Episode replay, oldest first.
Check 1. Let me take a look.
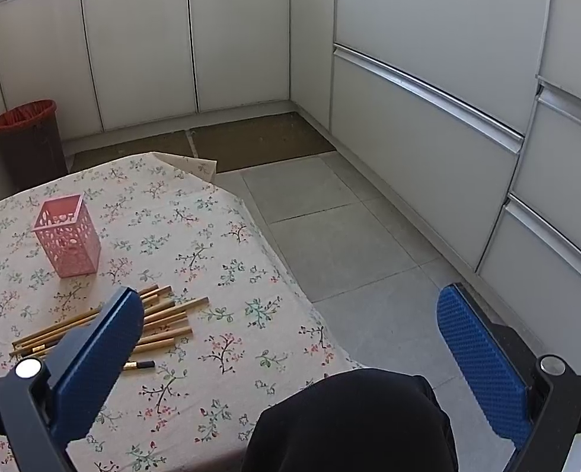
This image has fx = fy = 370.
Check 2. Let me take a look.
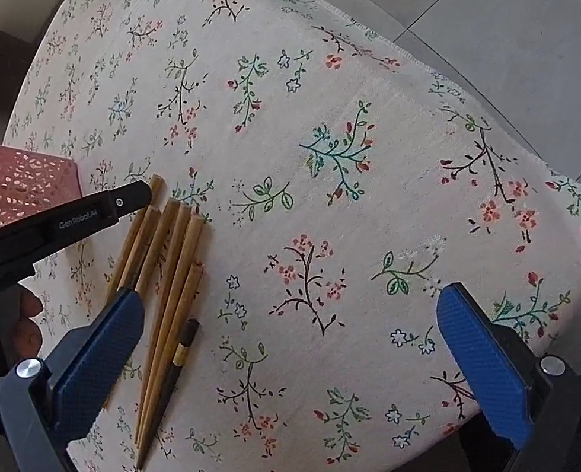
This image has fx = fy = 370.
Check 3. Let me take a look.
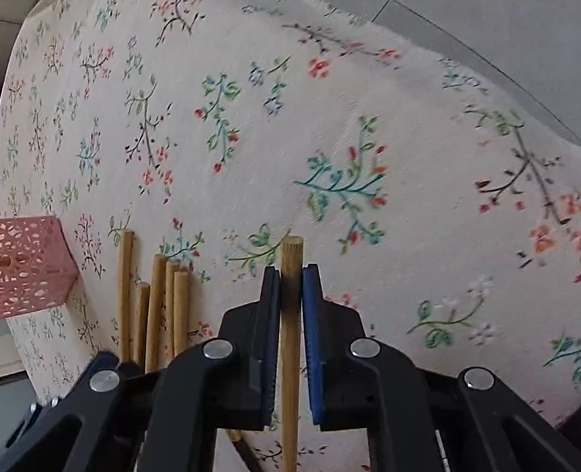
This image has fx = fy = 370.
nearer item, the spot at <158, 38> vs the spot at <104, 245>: spot at <158, 38>
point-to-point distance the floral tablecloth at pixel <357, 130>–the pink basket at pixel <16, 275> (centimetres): 28.4
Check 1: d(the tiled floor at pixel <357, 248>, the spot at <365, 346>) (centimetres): 29.1
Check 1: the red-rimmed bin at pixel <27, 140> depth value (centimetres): 93.4
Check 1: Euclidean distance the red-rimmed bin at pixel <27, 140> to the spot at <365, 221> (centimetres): 109.5
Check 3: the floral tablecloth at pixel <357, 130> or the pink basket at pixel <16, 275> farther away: pink basket
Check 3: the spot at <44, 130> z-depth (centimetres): 31.3
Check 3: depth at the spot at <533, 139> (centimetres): 12.9
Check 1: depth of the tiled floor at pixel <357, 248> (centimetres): 92.3
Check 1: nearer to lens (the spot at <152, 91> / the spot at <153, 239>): spot at <153, 239>
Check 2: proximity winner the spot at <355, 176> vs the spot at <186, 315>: spot at <355, 176>
